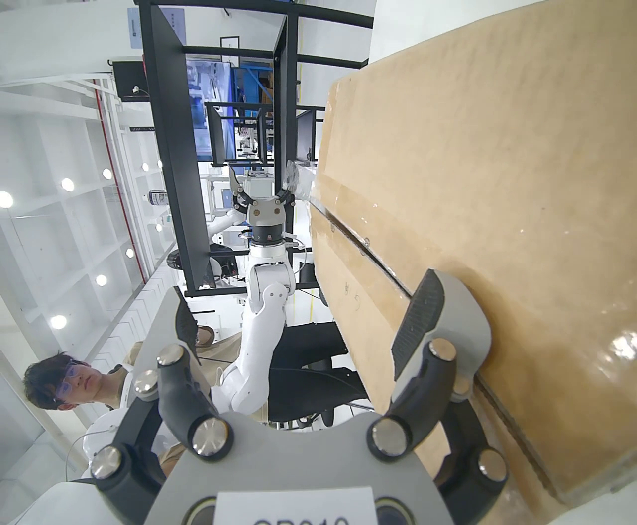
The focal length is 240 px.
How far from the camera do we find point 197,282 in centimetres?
81.5

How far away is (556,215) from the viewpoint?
2.39 inches

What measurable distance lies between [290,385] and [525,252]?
0.92 meters

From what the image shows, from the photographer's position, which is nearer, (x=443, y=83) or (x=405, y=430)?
(x=405, y=430)

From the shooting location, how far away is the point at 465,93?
96mm

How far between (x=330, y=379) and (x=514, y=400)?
936 millimetres

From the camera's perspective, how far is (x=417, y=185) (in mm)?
113

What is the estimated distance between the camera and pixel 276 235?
48.1cm

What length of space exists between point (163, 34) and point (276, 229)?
60.8 centimetres

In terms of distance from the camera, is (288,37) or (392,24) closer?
(392,24)

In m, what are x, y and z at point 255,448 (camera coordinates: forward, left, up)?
(0.057, 0.013, -0.046)

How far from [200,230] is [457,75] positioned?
3.004 feet

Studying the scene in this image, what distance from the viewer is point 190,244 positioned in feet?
2.46

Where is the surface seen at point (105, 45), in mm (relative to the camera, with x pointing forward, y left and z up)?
(2595, 2479, 2604)

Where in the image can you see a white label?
[295,503]

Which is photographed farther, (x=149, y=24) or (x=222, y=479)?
(x=149, y=24)

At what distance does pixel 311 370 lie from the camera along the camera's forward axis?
91.9 centimetres

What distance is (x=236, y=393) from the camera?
0.56 meters
